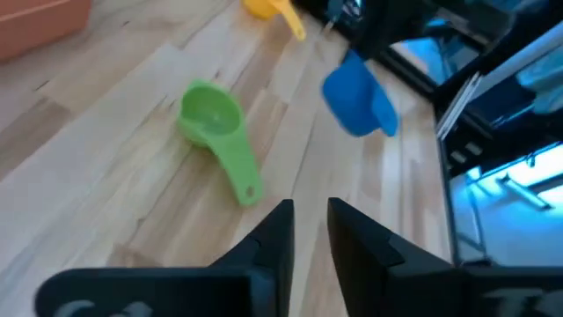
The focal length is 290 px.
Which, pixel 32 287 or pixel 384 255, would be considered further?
pixel 32 287

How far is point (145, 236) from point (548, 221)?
12.076ft

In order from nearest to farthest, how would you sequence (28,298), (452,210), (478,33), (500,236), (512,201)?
(28,298), (478,33), (452,210), (500,236), (512,201)

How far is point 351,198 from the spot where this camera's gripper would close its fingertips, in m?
0.299

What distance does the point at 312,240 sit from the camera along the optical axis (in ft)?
1.072

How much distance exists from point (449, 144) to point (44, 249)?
2.765 ft

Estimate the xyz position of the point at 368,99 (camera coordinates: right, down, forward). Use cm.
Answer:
(7.8, -5.7, 26.2)

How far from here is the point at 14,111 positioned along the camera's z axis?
23.6 centimetres

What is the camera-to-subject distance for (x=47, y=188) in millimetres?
220

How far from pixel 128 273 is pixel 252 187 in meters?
0.262

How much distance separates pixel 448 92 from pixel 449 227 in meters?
0.351

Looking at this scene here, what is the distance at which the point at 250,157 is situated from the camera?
0.303 meters

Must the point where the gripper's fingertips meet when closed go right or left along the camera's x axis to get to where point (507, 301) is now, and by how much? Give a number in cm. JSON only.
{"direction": "right", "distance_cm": 1.9}

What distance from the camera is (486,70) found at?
0.611 m

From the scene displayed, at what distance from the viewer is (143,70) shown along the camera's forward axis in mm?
328

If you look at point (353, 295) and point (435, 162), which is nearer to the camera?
point (353, 295)

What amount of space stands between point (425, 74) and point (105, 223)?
2.401ft

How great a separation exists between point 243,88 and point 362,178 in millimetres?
220

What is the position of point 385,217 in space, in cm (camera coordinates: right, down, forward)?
(14.7, 8.0, 41.2)

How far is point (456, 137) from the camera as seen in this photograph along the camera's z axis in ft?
2.440

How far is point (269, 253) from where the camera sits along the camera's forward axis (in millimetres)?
64

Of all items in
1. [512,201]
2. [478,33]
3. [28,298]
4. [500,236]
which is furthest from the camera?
[512,201]

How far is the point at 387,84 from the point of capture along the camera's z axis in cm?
64.9

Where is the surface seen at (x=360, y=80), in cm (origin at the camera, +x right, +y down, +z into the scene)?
(7.2, -7.6, 26.7)

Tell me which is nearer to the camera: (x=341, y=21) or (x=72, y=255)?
(x=72, y=255)

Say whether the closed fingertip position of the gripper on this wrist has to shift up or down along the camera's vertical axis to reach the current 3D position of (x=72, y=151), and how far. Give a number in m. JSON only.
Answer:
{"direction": "up", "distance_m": 0.028}

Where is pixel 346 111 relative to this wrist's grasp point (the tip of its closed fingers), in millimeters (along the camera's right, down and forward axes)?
(49, -67, 161)
